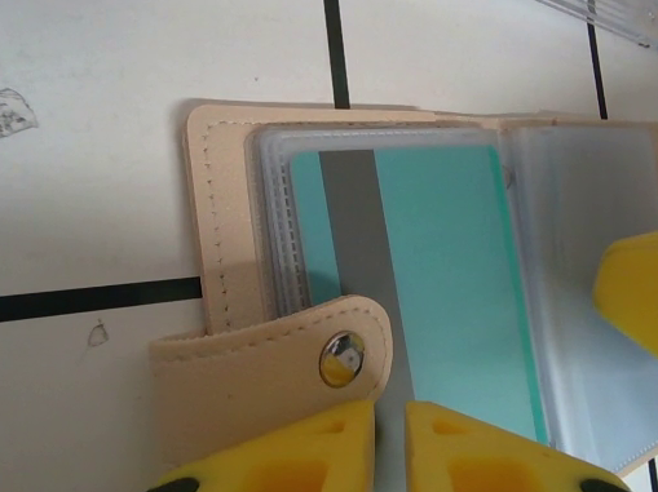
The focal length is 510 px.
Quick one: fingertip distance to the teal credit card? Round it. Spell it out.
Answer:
four centimetres
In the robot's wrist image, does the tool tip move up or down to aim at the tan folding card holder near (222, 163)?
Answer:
up
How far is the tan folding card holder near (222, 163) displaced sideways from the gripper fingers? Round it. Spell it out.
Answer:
three centimetres to the left
